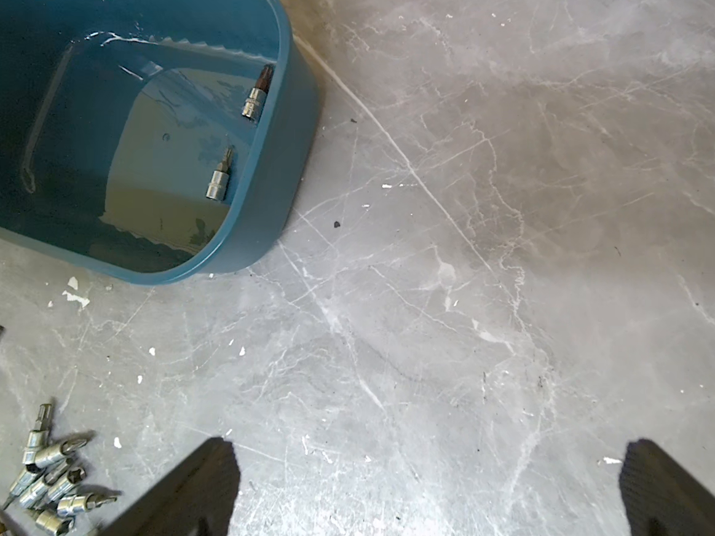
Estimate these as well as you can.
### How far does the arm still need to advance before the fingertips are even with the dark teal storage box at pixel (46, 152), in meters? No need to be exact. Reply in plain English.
Moving straight along its axis, the tool tip reaches the level of the dark teal storage box at pixel (46, 152) after 0.24 m.

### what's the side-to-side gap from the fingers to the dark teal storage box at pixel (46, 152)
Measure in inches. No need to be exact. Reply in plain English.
The left/right gap between the gripper fingers and the dark teal storage box at pixel (46, 152) measures 11 in left.

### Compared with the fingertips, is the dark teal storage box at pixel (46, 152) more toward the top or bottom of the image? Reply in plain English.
The dark teal storage box at pixel (46, 152) is nearer the top of the image than the fingertips.

